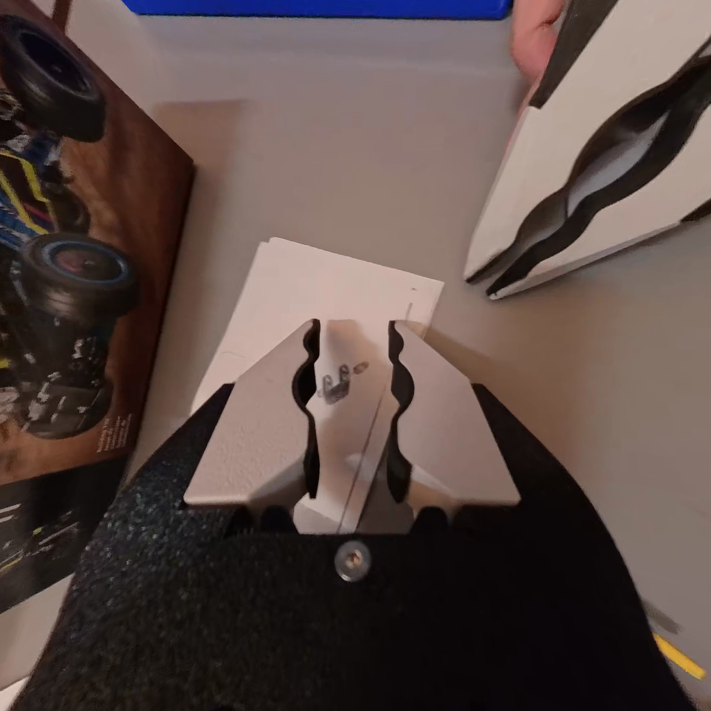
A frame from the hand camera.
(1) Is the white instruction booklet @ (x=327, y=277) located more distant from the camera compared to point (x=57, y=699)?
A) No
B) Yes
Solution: B
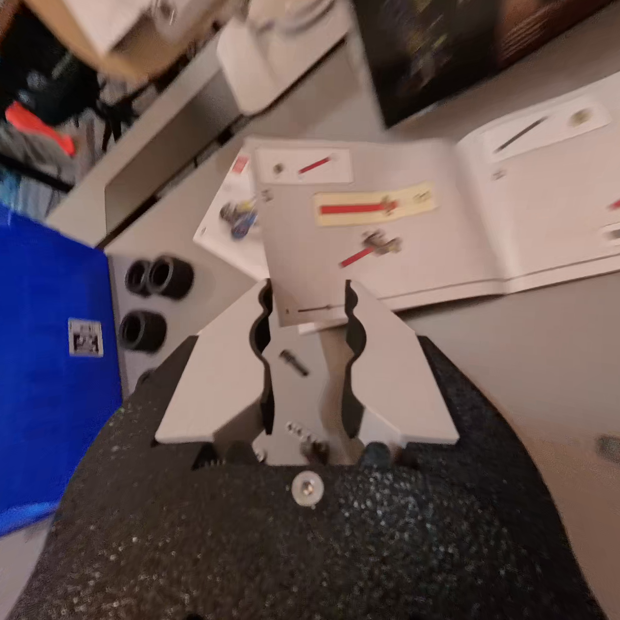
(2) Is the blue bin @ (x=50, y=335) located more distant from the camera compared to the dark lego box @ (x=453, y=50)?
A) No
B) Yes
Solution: B
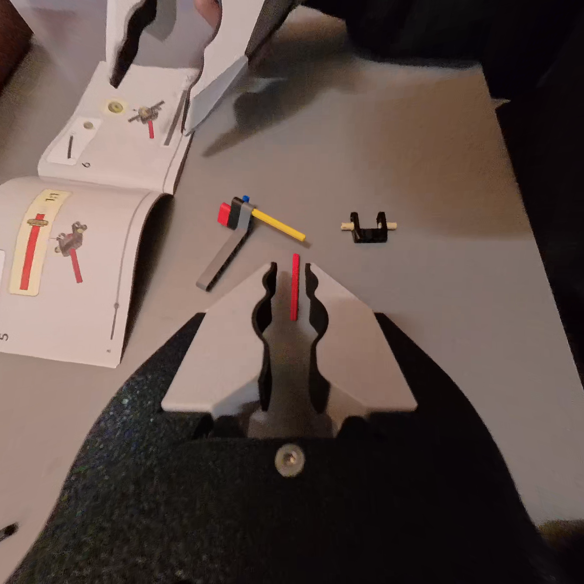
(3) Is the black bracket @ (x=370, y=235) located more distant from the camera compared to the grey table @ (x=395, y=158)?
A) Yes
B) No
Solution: B
